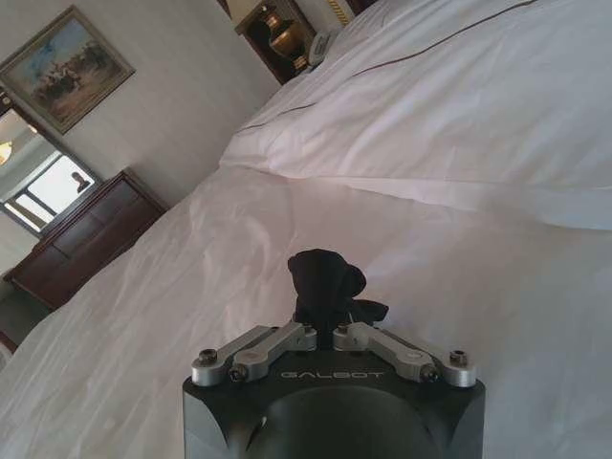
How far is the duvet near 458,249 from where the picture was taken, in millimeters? 332
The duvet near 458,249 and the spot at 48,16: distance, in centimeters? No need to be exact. 357
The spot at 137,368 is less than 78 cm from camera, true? yes
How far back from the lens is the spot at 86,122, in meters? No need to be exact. 3.00
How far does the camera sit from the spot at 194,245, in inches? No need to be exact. 34
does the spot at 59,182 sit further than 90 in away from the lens yes
